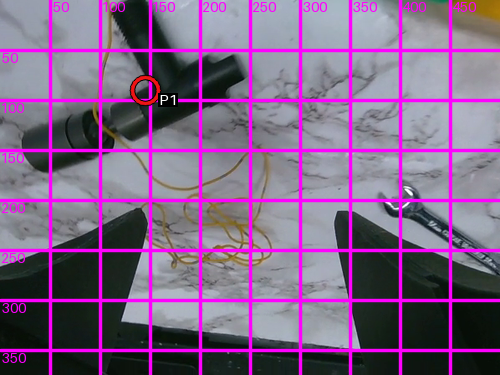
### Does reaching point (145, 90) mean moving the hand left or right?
Left, judging by the image.

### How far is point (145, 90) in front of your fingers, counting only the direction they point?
Looks like 67 millimetres.

